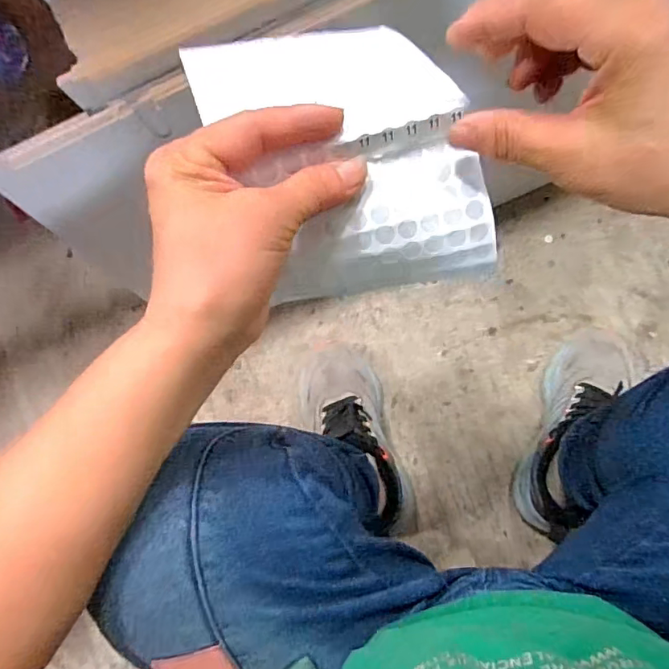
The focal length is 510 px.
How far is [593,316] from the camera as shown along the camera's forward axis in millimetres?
657

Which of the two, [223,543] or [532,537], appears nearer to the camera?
[223,543]

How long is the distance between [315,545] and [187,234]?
0.193 meters

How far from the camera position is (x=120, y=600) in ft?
0.818

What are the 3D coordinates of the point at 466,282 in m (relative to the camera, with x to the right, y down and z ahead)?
(0.177, -0.069, 0.665)

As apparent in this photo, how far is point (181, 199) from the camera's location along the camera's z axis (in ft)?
0.679

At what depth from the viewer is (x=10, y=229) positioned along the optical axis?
2.585ft

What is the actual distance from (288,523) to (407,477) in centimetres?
40.9

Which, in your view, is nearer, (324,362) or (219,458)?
(219,458)

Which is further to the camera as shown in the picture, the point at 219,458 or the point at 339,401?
the point at 339,401

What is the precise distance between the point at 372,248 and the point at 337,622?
225mm

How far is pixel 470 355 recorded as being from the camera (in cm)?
66.7

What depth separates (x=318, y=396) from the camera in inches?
25.35

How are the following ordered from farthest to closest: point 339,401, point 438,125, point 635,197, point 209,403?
point 209,403 > point 339,401 > point 438,125 > point 635,197

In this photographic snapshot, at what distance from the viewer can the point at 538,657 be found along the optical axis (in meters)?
0.217

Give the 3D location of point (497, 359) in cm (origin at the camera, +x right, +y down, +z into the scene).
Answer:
(21.7, 3.4, 65.5)

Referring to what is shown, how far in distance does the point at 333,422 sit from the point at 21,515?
41.4 centimetres

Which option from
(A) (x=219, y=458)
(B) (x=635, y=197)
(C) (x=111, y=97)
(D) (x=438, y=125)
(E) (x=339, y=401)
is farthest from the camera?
(E) (x=339, y=401)

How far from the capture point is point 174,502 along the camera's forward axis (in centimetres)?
25.4

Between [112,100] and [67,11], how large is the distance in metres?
0.071

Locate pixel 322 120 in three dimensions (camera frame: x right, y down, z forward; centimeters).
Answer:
(-0.5, -9.5, 22.9)

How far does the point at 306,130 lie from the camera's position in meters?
0.229

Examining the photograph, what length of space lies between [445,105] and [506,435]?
516 mm
